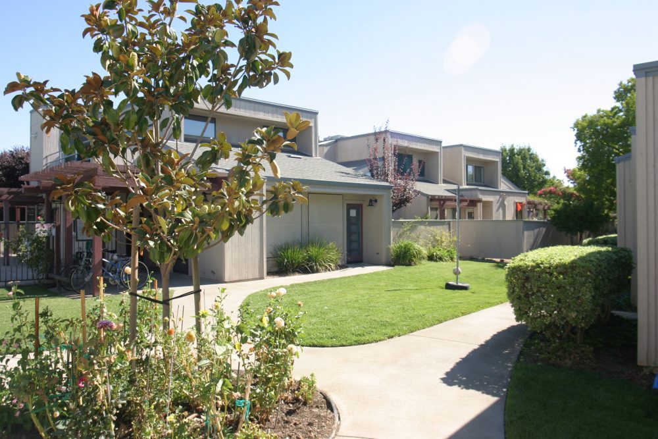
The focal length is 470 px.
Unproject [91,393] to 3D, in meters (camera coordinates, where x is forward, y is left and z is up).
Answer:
(3.23, 1.63, -1.20)

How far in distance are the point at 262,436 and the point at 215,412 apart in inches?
18.5

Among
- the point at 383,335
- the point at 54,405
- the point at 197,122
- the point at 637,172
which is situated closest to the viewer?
the point at 54,405

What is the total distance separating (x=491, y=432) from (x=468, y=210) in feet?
83.5

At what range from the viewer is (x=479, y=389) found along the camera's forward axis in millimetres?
5117

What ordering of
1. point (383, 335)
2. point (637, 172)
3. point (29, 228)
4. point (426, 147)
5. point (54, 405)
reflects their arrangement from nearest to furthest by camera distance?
point (54, 405) < point (637, 172) < point (383, 335) < point (29, 228) < point (426, 147)

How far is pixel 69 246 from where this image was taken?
11.2m

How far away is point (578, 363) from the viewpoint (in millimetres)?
5781

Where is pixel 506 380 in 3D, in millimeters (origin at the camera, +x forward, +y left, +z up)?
(5379, -2023, -1839)

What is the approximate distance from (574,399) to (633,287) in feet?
18.0

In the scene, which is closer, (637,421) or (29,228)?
(637,421)

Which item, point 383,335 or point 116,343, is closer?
point 116,343

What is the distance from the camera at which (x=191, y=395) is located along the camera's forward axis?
3.95 metres

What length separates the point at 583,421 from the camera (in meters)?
4.22

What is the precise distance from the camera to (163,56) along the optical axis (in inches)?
143

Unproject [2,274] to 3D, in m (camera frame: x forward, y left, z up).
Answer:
(15.05, 10.43, -1.76)

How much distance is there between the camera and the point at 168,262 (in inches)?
147

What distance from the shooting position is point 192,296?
10625 mm

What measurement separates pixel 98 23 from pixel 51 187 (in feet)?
25.5

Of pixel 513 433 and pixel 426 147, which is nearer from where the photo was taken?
pixel 513 433

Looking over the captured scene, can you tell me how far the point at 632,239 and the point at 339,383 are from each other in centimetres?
728

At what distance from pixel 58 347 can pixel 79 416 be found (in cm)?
77

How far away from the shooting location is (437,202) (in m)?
25.8
